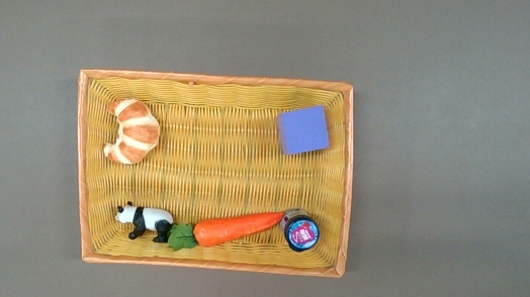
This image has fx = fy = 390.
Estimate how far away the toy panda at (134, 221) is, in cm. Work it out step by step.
Actual span ≈ 8.8 cm
Edge pixels: (115, 217), (169, 229)
Apparent span = √((169 - 115)² + (229 - 217)²) = 55 px
Depth = focal length × actual span / apparent span = 390 × 8.8 / 55 = 62.4 cm
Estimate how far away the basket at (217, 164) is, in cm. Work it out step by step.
Actual span ≈ 39.9 cm
Edge pixels: (78, 165), (351, 179)
Apparent span = √((351 - 78)² + (179 - 165)²) = 273 px
Depth = focal length × actual span / apparent span = 390 × 39.9 / 273 = 57.0 cm
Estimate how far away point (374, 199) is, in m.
0.630
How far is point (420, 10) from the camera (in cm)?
60.2
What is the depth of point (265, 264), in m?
0.592
